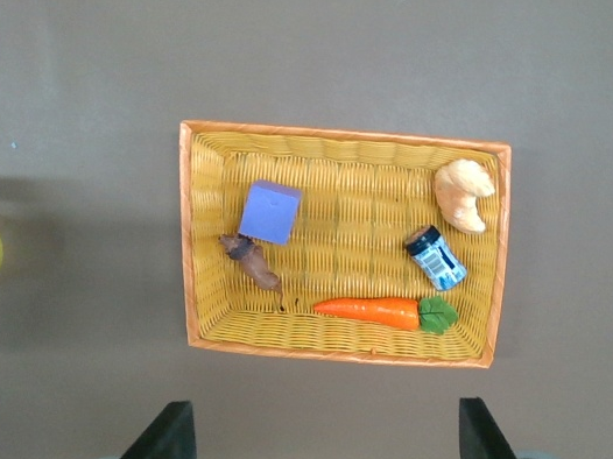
(1) Could you tell me the width of the yellow tray seen at column 364, row 182? Answer in inches.
Solution: Looks like 15.5 inches.
(2) distance camera the yellow tray seen at column 364, row 182
Answer in inches.
Solution: Depth: 23.4 inches.
